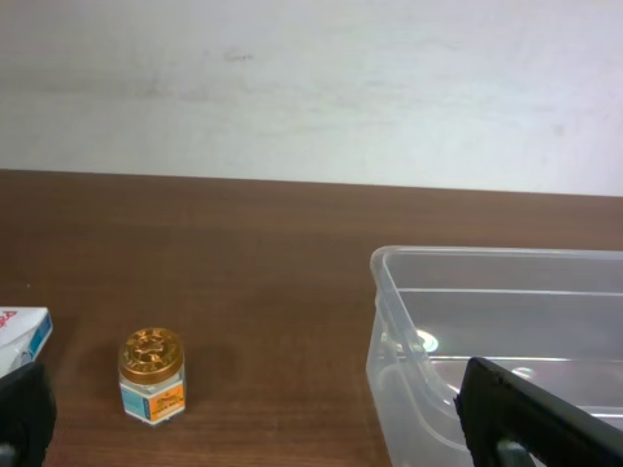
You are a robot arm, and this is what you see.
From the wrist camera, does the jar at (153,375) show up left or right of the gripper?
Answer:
To line up with the jar at (153,375), the gripper must shift left.
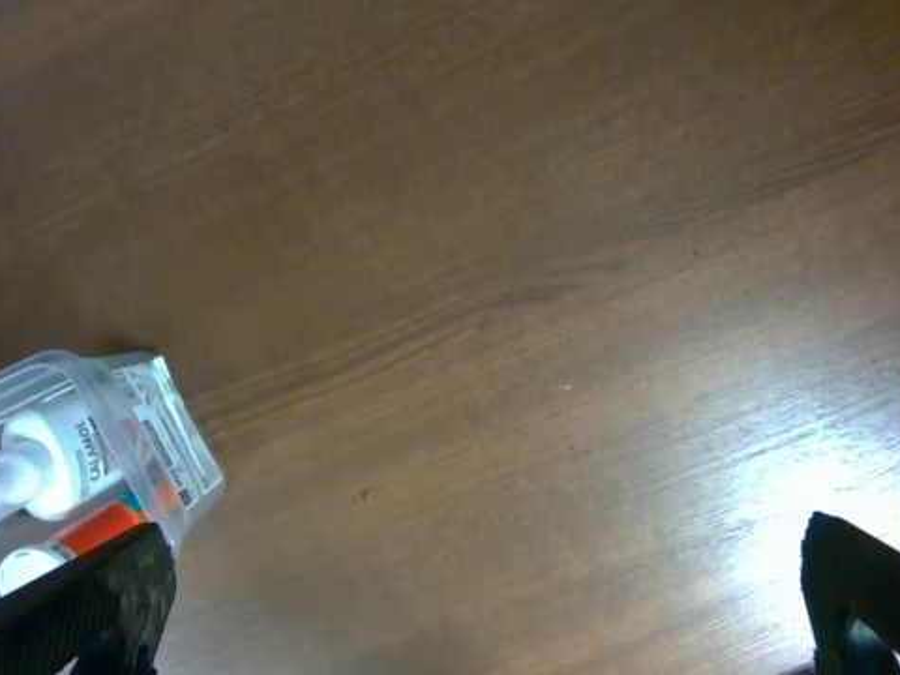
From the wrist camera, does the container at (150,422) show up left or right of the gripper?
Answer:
To line up with the container at (150,422), the gripper must shift left.
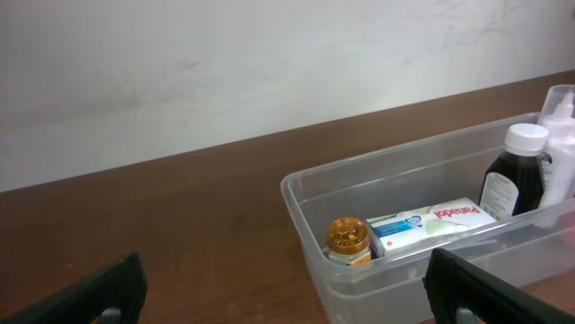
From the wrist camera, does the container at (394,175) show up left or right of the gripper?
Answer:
To line up with the container at (394,175), the gripper must shift right.
